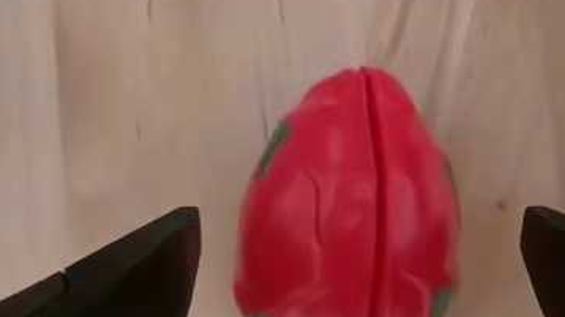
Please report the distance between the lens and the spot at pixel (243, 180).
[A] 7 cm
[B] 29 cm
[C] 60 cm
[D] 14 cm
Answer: D
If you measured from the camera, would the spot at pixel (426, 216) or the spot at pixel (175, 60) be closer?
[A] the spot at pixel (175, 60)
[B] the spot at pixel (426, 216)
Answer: B
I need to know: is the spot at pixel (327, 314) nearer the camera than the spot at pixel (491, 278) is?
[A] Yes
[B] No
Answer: A
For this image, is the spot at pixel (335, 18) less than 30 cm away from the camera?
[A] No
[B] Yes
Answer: B
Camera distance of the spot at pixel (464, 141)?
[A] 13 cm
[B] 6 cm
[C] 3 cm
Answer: A
